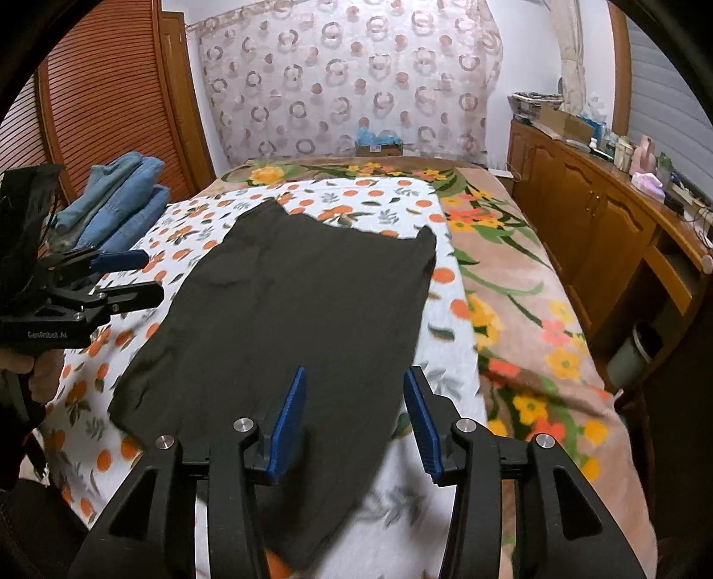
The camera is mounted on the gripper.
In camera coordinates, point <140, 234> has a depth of 37 cm.
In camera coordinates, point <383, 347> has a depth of 16 cm.
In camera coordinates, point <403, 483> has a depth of 11 cm.
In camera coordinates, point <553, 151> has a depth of 106 cm.
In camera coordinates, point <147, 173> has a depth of 37 cm.
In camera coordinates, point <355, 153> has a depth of 185 cm.
